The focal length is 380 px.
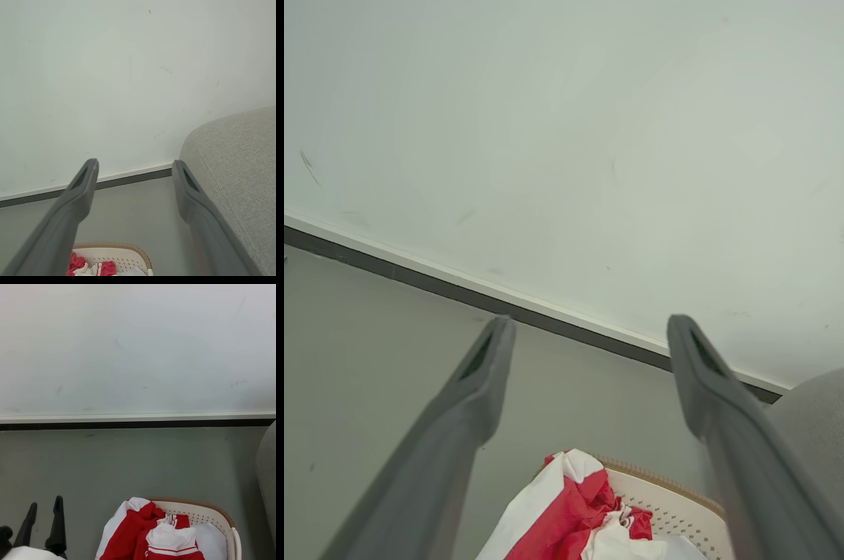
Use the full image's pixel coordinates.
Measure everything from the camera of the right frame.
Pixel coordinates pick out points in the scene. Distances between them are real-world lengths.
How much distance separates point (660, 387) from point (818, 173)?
1.687 feet

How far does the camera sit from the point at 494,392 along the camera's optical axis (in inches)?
3.44

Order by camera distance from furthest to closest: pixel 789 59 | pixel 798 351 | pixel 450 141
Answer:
1. pixel 798 351
2. pixel 450 141
3. pixel 789 59

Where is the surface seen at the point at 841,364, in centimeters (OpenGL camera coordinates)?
(64.7, -19.8, -83.5)

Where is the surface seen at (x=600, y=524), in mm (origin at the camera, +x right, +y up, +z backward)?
(44, -292, -435)

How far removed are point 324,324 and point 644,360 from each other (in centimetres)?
63.5

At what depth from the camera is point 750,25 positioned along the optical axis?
0.504 m

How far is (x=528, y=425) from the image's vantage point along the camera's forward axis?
2.091 ft

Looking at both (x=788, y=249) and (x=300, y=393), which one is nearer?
(x=300, y=393)

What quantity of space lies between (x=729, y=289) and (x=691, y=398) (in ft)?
2.371

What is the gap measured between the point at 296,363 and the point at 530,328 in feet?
1.346

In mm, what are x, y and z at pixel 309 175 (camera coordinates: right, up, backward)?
(-440, 181, -676)

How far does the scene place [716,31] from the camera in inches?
20.16

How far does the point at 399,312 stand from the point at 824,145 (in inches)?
30.78

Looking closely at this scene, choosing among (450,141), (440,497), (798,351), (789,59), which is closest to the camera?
(440,497)

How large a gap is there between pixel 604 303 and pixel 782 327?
1.270 feet

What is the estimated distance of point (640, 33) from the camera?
0.522 m

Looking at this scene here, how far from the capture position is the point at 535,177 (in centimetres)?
64.8

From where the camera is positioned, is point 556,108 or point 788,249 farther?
point 788,249

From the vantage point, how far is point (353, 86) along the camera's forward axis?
1.936 ft

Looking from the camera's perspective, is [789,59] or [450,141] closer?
[789,59]

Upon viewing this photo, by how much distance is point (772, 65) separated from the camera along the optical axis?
0.527 meters

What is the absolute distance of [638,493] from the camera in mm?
481
